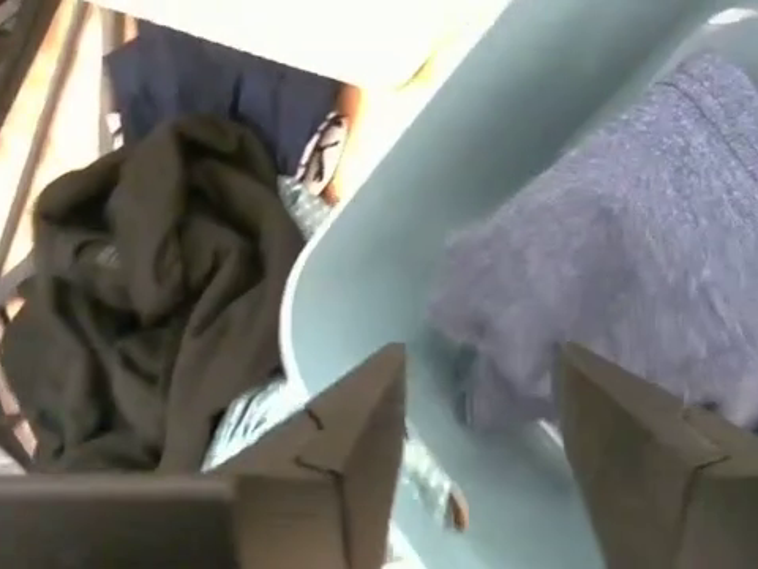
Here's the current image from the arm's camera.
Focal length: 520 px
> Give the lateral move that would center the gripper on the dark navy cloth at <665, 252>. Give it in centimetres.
right by 6.3
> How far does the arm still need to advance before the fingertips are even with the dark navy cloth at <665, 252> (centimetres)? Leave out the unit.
6.7
